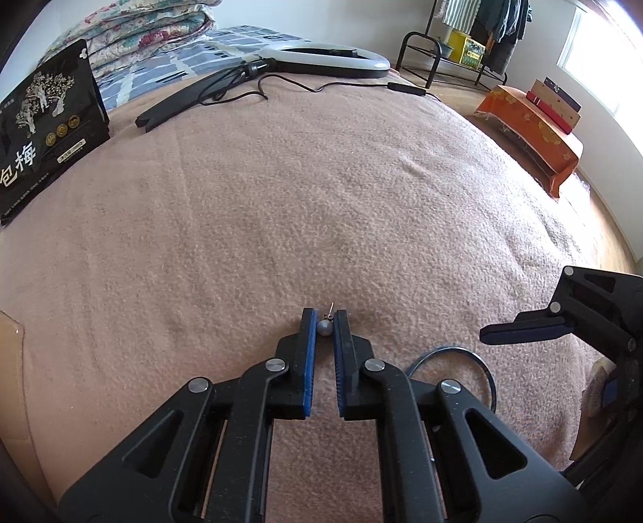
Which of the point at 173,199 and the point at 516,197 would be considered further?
the point at 516,197

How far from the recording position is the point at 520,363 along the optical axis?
0.382 feet

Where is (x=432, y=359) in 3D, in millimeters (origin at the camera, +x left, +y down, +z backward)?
(-59, 57, -116)

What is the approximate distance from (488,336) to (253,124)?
0.842 feet

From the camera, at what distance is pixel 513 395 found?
0.344ft

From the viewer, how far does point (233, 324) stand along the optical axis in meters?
0.12

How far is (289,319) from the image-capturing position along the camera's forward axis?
0.397 ft

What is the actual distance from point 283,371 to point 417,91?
1.405ft

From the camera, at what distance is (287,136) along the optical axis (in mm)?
205

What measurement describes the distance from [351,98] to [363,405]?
0.32 metres

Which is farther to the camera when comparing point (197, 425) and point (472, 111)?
point (472, 111)

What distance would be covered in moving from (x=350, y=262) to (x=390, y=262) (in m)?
0.02

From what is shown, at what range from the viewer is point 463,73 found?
1.74 meters

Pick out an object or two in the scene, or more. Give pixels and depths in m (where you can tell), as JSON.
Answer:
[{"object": "ring light", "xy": [325, 60]}, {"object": "pink blanket", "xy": [305, 209], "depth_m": 0.159}, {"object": "small grey pearl stud earring", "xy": [324, 327], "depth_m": 0.118}, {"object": "black printed box", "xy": [44, 133]}, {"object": "orange-covered bench", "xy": [534, 128]}]

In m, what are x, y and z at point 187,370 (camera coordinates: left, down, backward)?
(0.066, 0.057, -0.099)

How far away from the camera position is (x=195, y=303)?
0.386 ft

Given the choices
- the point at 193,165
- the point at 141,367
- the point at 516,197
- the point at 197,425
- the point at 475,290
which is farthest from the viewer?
the point at 516,197

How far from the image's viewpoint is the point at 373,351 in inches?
4.58
